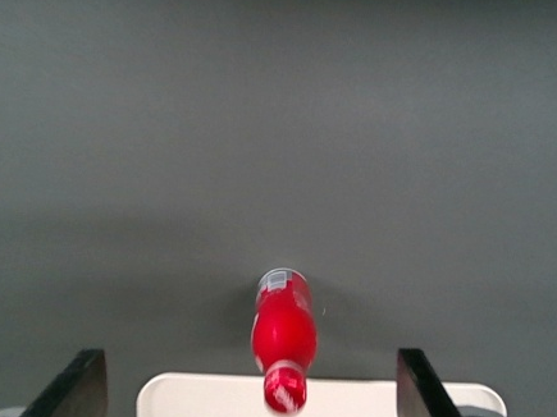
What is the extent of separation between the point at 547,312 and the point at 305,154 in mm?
305

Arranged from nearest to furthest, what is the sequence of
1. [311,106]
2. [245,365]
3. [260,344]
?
1. [260,344]
2. [311,106]
3. [245,365]

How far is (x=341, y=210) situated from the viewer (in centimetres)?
49.9

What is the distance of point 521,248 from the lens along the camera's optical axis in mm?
508

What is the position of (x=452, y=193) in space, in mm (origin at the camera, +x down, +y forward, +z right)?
(-15, 498, 176)

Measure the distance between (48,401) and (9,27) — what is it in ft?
1.51

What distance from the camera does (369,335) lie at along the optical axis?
0.52m

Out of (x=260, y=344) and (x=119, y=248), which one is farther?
(x=119, y=248)

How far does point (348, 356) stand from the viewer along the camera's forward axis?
0.52 meters

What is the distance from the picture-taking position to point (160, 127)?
48.2 centimetres

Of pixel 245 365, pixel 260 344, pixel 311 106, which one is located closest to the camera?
pixel 260 344

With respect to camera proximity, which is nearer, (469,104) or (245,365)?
(469,104)

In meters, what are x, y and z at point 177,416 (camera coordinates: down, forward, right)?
(0.221, 0.531, -0.107)

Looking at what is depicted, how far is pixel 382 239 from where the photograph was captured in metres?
0.51

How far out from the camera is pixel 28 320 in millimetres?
513

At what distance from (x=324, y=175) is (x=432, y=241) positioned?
130 mm

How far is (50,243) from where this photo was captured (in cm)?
50.0

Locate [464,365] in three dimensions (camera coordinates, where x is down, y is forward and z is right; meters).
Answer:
(0.166, 0.528, 0.197)

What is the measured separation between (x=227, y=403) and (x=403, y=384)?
1.429 feet

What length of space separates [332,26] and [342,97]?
0.227ft

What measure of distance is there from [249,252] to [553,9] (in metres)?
0.38

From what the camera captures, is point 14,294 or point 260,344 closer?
point 260,344

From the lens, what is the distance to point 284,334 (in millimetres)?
378
